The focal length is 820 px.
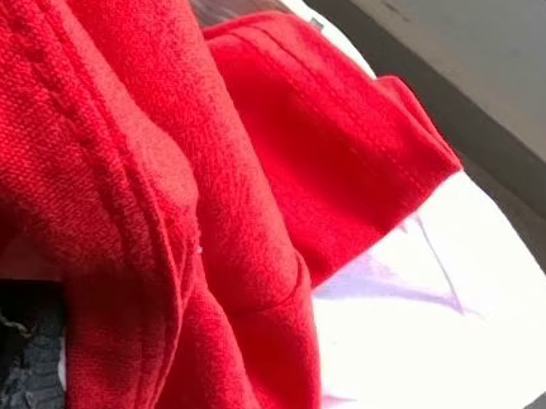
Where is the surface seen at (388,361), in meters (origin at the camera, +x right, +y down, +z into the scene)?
(0.039, 0.054, 0.277)

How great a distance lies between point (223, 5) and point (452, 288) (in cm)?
13.4

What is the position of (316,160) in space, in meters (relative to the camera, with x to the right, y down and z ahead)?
(0.013, -0.013, 0.256)

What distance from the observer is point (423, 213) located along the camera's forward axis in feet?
0.92

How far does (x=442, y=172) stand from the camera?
267mm

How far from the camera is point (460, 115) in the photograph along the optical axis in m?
0.66

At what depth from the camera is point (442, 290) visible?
28.4cm

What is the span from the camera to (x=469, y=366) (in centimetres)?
27.9

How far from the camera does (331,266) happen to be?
268mm

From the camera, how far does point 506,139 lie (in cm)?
65.1

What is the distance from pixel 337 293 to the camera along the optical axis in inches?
11.02

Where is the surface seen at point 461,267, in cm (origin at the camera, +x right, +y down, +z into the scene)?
(6.6, 2.2, 28.7)

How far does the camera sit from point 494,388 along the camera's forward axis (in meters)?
0.28
